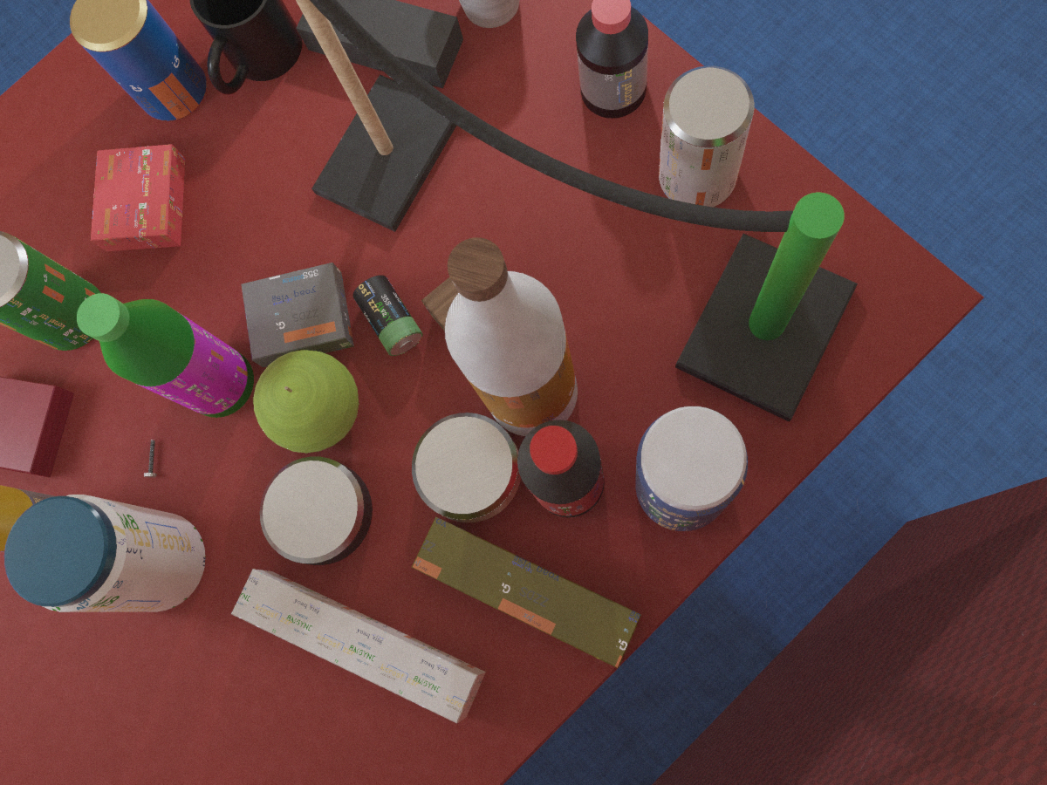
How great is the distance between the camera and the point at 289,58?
0.876 m

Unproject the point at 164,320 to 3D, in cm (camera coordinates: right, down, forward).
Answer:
(-25.5, -5.1, 68.1)

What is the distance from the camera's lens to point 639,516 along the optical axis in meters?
0.763

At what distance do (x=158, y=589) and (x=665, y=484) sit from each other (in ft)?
1.283

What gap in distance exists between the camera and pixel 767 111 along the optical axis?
160.9 centimetres

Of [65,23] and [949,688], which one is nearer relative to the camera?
[949,688]

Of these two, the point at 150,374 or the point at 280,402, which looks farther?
the point at 280,402

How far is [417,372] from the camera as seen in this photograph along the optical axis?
80.9 cm

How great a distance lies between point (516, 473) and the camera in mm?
749

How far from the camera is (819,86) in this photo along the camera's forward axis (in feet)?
5.276

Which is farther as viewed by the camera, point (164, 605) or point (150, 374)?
point (164, 605)

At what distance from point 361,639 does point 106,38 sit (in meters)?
0.520

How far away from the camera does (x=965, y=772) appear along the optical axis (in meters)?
0.548

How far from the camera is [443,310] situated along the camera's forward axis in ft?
2.530

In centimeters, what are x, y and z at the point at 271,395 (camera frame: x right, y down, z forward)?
(-19.4, 0.2, 74.0)

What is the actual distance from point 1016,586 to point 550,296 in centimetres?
44.7

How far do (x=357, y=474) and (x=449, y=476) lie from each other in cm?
8.6
